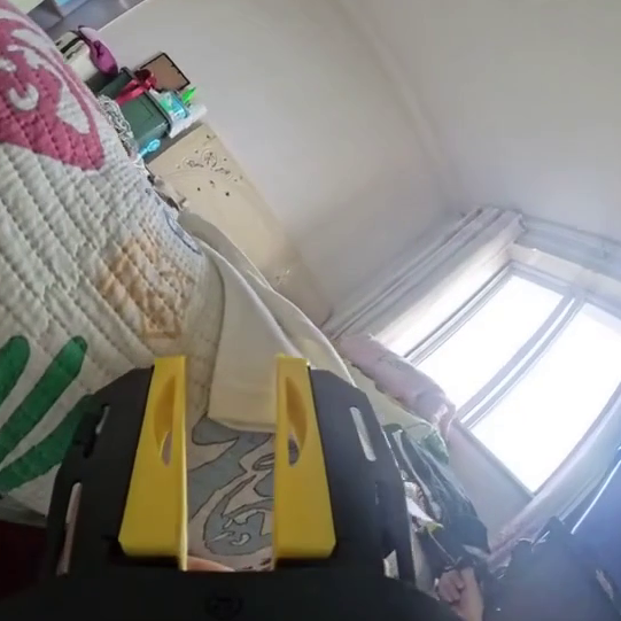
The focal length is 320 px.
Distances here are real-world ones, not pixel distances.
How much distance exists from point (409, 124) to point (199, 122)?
7.600 ft

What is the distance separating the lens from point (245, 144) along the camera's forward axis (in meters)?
2.73

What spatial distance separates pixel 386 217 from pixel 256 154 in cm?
161.9

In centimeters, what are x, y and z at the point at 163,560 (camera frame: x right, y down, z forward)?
(-2.8, 5.2, 4.9)

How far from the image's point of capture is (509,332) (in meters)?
2.81

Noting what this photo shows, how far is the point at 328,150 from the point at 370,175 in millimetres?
544

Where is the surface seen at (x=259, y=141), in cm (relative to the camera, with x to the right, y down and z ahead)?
(-40.4, -158.2, 279.6)

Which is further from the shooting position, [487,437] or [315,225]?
[315,225]

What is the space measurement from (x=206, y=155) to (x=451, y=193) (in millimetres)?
2924

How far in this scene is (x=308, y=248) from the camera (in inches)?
133.43

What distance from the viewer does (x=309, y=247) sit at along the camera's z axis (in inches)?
133.47

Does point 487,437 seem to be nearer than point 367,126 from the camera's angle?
Yes

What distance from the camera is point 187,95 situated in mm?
2174

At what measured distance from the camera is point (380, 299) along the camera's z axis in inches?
130.12

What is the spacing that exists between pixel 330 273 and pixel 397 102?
2.12 metres

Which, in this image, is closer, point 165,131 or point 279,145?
point 165,131

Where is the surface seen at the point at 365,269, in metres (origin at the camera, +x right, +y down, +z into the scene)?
(0.645, -0.481, 3.775)

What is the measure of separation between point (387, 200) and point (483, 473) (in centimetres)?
286.4

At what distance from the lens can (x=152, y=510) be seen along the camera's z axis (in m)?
0.06

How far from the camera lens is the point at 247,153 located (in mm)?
2776

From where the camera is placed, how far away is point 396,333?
2.91 m
